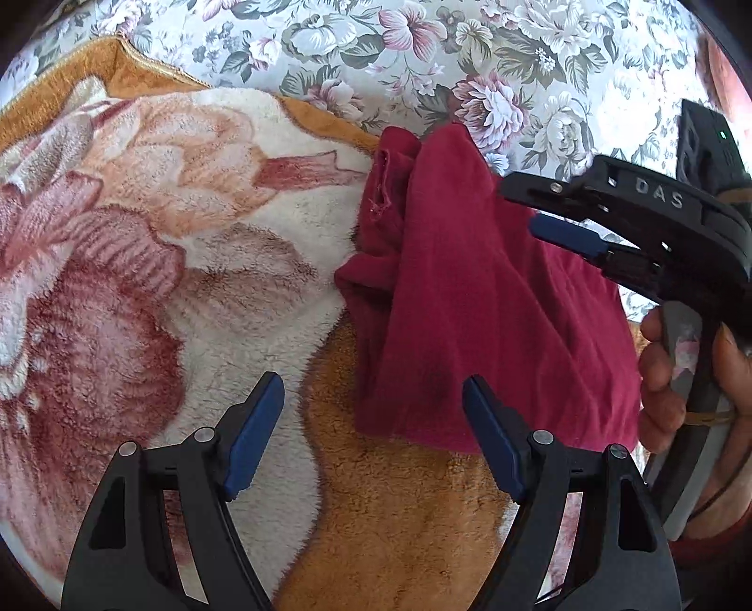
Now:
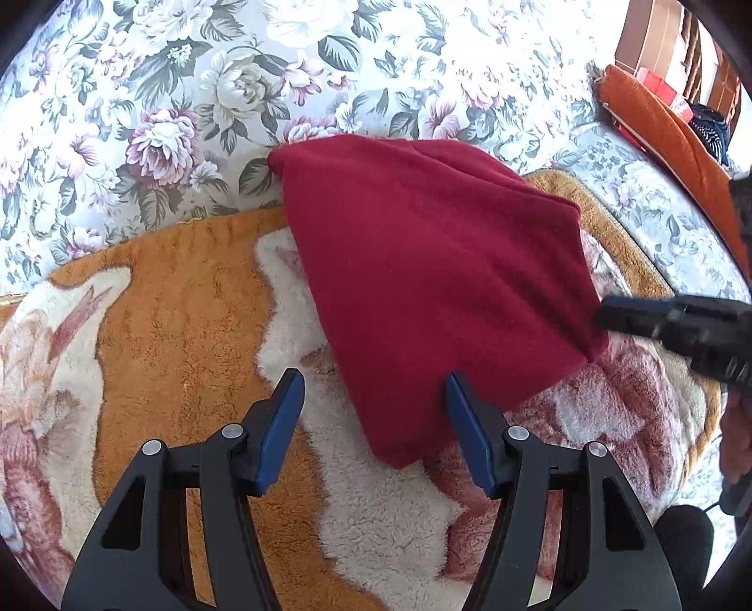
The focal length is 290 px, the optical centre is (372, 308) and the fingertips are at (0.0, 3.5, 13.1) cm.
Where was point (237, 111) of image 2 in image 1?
[550, 147]
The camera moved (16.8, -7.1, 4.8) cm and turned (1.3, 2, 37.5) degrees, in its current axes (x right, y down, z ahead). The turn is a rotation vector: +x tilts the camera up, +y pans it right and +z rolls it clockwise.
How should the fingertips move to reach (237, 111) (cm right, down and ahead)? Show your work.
In image 1: (550, 147)
Lens distortion: too large to triangulate
Depth ≈ 20.3 cm
Right of the camera ≈ -12.6 cm
Down from the camera ≈ -18.4 cm
From the fingertips = (right, down, depth) − fingertips = (-12.6, -18.4, 20.3) − (0.0, 3.5, 13.1) = (-12.6, -21.9, 7.2) cm
Between the fingers? no
